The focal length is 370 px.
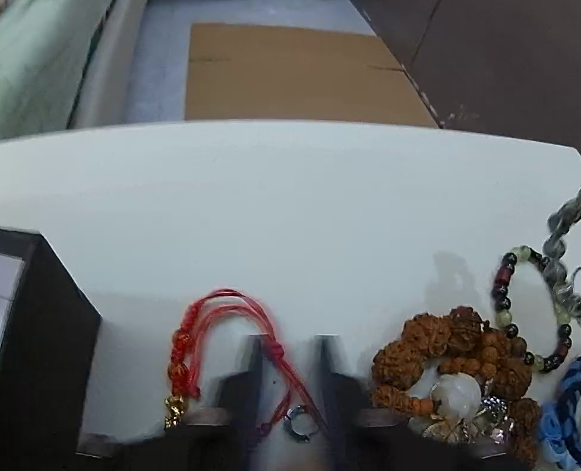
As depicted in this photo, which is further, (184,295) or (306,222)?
(306,222)

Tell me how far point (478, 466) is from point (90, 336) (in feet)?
0.39

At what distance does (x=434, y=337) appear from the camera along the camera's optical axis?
0.12 m

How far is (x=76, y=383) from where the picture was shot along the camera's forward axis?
0.09 m

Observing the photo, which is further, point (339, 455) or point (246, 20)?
point (246, 20)

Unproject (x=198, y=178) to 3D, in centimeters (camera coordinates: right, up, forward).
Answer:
(-4.2, 2.6, 16.1)

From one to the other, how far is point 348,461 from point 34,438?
77mm

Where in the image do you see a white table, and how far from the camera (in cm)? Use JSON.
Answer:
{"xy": [286, 207], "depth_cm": 16.2}

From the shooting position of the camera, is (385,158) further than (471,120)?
No

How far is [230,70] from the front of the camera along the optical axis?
3.034 feet

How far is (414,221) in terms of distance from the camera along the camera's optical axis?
0.17 m

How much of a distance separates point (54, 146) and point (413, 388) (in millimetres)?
203

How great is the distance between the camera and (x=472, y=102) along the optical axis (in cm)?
80.4

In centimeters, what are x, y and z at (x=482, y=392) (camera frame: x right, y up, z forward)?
(7.3, -5.9, 11.6)

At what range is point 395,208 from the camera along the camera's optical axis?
0.17 m

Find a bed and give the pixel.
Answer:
(7, 35)

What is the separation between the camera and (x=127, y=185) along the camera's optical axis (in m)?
0.15

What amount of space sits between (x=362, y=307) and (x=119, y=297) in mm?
95

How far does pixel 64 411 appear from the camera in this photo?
0.276 ft
